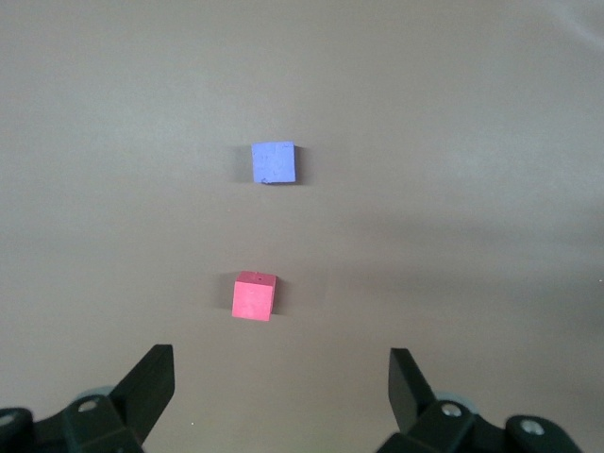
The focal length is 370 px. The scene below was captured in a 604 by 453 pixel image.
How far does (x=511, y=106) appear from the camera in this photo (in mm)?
584

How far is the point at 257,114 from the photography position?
590 mm

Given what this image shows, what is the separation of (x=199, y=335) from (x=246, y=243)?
0.615 feet

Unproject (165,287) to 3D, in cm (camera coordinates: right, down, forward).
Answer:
(-24.2, 9.9, 63.4)

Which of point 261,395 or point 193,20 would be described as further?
point 261,395

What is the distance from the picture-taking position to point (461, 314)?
0.637 m

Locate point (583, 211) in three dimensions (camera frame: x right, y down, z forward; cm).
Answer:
(46.8, -3.1, 60.9)

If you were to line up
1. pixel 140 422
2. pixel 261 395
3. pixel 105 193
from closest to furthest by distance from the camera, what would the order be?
pixel 140 422
pixel 105 193
pixel 261 395

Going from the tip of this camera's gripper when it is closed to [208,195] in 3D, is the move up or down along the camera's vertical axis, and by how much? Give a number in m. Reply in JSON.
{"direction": "up", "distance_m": 0.120}

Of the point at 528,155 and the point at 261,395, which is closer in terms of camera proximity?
the point at 528,155

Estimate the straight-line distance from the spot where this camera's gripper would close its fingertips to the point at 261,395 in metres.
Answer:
0.559

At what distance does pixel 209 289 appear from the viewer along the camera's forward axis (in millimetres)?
635

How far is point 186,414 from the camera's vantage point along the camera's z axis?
672 millimetres

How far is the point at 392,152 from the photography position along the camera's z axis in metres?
0.597

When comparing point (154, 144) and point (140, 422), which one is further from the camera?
point (154, 144)

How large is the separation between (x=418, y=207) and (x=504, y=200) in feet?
0.473

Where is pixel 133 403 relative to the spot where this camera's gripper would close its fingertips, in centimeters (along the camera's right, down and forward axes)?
(-4.5, -0.7, -4.8)

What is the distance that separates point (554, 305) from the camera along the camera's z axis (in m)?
0.633

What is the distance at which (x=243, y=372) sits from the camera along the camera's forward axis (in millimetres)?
658

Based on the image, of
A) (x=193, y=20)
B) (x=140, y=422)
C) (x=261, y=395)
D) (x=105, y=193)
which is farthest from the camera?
(x=261, y=395)

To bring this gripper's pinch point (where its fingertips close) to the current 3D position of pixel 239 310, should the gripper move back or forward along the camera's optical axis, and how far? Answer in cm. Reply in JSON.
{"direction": "forward", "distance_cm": 41.6}

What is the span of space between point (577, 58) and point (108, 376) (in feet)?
3.140

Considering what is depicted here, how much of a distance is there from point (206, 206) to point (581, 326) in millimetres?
686

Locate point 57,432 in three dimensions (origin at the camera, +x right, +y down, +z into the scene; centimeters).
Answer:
(-6.8, 5.6, 10.0)

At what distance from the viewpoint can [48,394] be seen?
66.6 cm

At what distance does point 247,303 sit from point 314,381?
208 millimetres

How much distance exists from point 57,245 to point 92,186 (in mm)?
123
